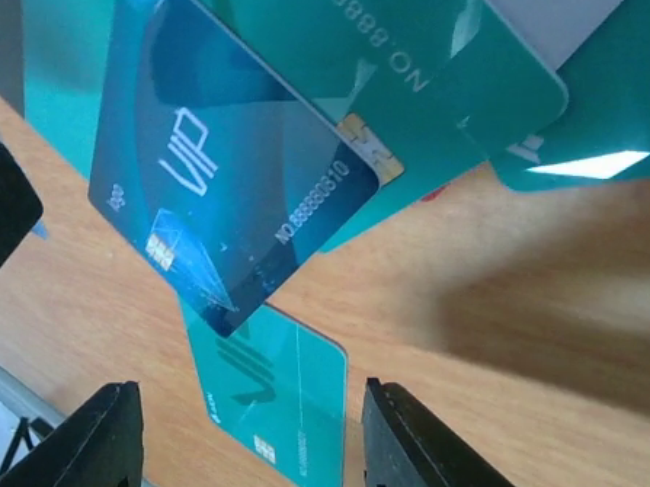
from the fingertips, is the dark blue chip card @ (221,176) under 2 cm away
Write 1 for yes and 0 for no.
Answer: 0
From the tips of the fingers, how far forward along the approach axis is the teal card @ (274,377)?
Answer: About 4.4 cm, forward only.
Is the teal card @ (274,377) on the gripper's line, within 2 cm? Write 1 for yes and 0 for no.
Answer: 0
